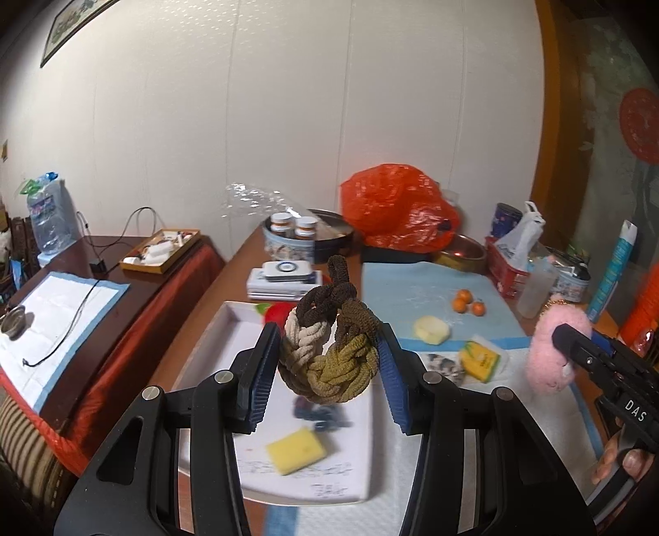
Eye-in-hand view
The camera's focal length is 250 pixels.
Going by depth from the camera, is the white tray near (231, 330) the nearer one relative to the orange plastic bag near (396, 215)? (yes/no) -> yes
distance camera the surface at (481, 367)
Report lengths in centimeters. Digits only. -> 34.4
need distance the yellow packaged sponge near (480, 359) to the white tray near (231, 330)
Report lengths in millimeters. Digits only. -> 439
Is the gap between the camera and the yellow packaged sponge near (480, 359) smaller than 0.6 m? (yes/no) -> yes
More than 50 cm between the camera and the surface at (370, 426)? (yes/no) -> no
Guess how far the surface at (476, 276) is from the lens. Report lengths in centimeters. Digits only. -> 64.3
